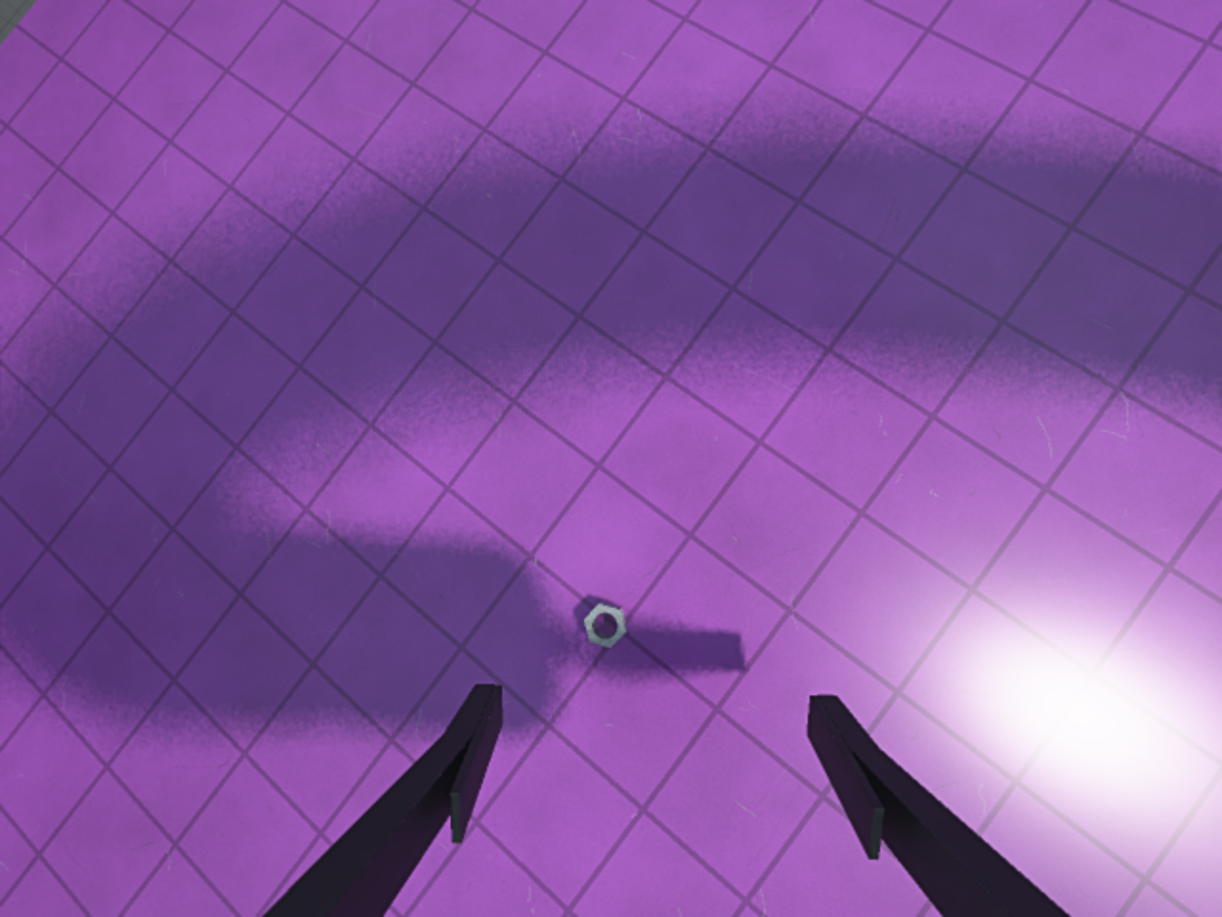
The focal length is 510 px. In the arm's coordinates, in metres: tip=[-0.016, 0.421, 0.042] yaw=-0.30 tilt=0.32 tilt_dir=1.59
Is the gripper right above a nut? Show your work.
Nut: at (596, 633)
Where the gripper would land: (658, 674)
Gap right in the picture ≈ -0.021 m
Gap up in the picture ≈ 0.013 m
Picture right, in the arm's axes = (cos(yaw), sin(yaw)) = (cos(-0.30), sin(-0.30)) = (0.955, -0.296)
Picture up, in the arm's axes = (-sin(yaw), cos(yaw)) = (0.296, 0.955)
Move = gap right × picture right + gap up × picture up = -0.021 × (0.955, -0.296) + 0.013 × (0.296, 0.955) = (-0.016, 0.019) m
Goal = tip + move = (-0.016, 0.421) + (-0.016, 0.019) = (-0.032, 0.440) m
Distance to move = √((-0.016)² + 0.019²) = 0.025 m
Lined up (within 0.02 m)? 0.025 ≥ 0.02, so no
